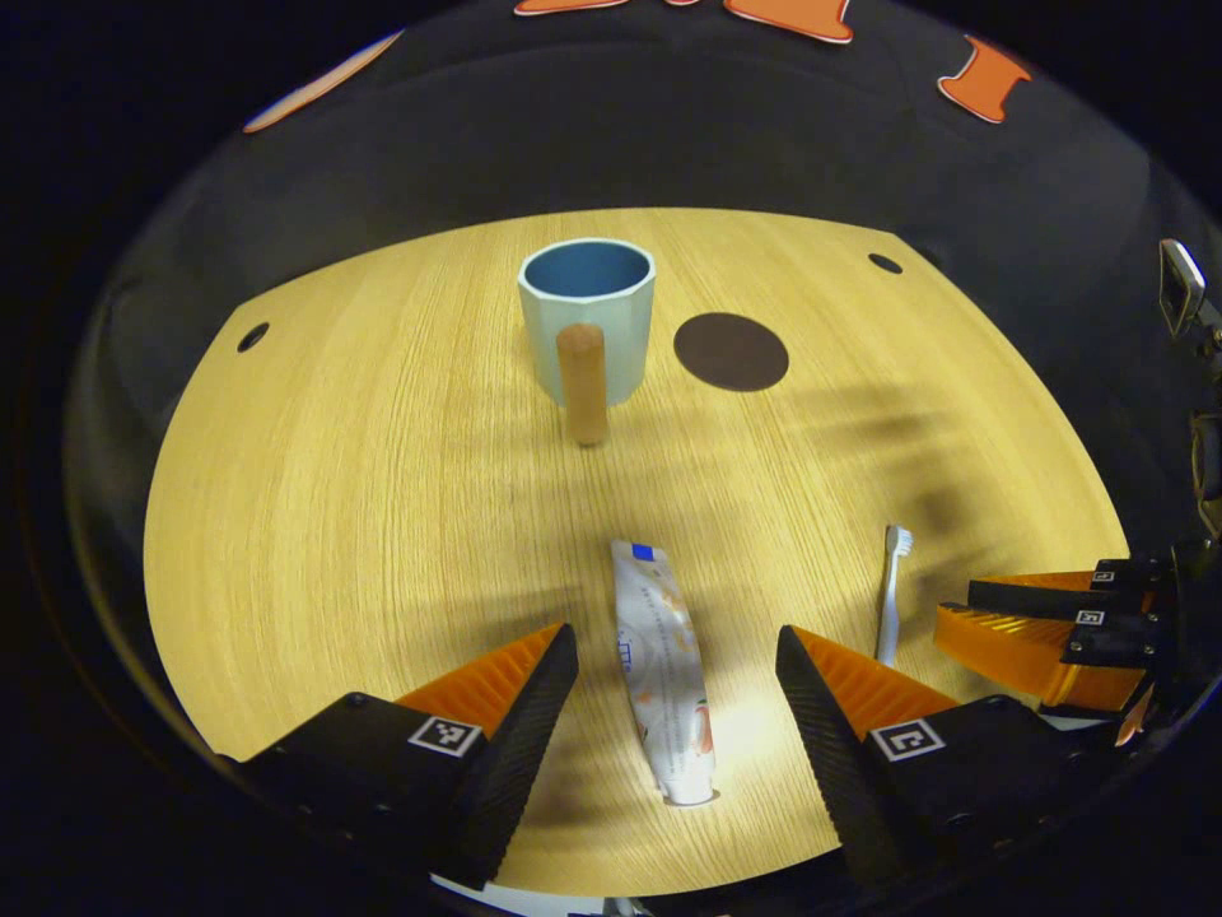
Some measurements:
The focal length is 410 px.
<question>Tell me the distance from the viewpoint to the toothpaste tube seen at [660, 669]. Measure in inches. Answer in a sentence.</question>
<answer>Measured from the camera, the toothpaste tube seen at [660, 669] is 6.6 in away.</answer>
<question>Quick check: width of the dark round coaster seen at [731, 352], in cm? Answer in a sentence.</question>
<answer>The breadth of the dark round coaster seen at [731, 352] is about 9.1 cm.</answer>
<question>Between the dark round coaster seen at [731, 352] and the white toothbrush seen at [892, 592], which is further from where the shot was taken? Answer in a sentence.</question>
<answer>As for the white toothbrush seen at [892, 592] and the dark round coaster seen at [731, 352], the farther away is the dark round coaster.</answer>
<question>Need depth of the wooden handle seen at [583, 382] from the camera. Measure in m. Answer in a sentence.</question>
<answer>Looking through the camera, the wooden handle seen at [583, 382] is about 0.180 m away.</answer>
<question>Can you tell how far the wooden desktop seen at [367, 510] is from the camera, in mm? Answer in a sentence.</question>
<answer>From where the picture was taken, the wooden desktop seen at [367, 510] is about 202 mm away.</answer>
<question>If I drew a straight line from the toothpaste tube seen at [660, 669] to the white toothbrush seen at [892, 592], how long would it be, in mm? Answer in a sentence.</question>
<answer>The vector from the toothpaste tube seen at [660, 669] to the white toothbrush seen at [892, 592] has a length of 145 mm.</answer>
